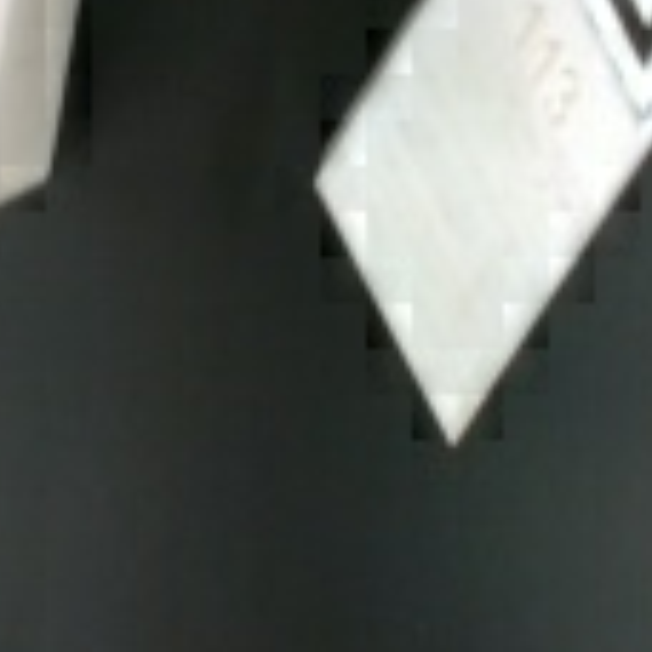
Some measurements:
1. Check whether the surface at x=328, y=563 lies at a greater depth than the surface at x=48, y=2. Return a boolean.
true
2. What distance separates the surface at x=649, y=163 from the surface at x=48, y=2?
Straight line: 10.2 cm.
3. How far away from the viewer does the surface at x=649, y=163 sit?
Maybe 15.7 cm.
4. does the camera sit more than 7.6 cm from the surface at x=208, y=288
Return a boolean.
true
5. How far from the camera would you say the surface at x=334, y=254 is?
Roughly 16.2 cm.
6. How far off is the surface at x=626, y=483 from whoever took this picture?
It's 16.3 cm away.
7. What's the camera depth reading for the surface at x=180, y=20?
16.0 cm or so.
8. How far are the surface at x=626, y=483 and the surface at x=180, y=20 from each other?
About 9.3 cm, straight-line.
